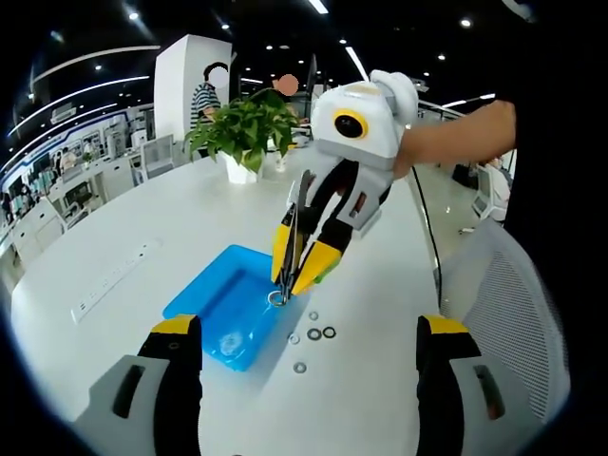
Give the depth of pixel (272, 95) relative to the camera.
Roughly 54.7 centimeters from the viewpoint.
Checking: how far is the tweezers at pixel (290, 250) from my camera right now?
It's about 15.9 centimeters away.
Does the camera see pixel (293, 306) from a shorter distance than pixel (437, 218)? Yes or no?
Yes
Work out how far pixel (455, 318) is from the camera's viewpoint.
That's 24.4 centimeters.
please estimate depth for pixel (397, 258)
Pixel (397, 258) sits about 38.0 centimeters away.
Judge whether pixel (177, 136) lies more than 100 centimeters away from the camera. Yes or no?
Yes
